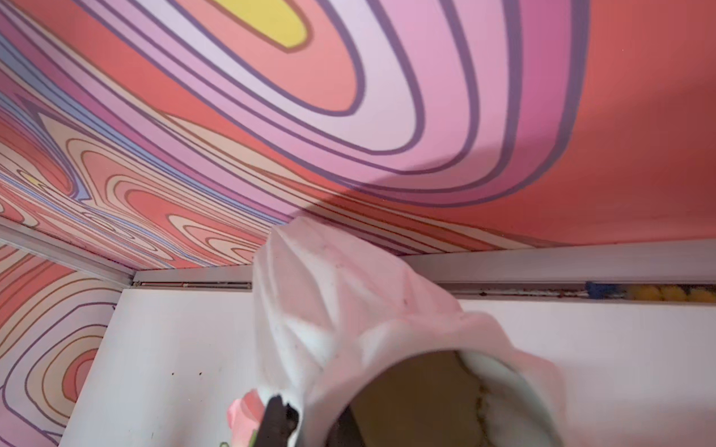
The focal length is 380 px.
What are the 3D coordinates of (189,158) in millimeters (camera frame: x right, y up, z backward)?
(-135, 48, -284)

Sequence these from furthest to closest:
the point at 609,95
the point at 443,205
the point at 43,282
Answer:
1. the point at 43,282
2. the point at 443,205
3. the point at 609,95

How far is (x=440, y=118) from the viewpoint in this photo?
18.8 cm

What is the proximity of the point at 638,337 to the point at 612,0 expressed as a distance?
0.149 meters

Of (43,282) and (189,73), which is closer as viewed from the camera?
(189,73)

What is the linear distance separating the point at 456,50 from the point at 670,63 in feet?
0.224

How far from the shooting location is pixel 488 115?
18.0cm

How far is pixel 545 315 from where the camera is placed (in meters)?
0.235

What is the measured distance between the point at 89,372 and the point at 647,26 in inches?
33.43

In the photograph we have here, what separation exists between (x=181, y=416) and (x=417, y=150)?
396 millimetres

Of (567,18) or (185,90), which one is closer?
(567,18)

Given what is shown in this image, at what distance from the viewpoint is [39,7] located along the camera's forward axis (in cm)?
17.3

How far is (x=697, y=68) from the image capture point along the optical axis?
14.2cm

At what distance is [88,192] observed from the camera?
40.6 centimetres

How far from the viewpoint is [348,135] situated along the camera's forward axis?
0.215 meters

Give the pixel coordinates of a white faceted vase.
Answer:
[367, 330]

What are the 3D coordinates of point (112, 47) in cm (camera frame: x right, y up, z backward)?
(-13.7, 9.1, -18.9)

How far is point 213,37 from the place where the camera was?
0.171 m
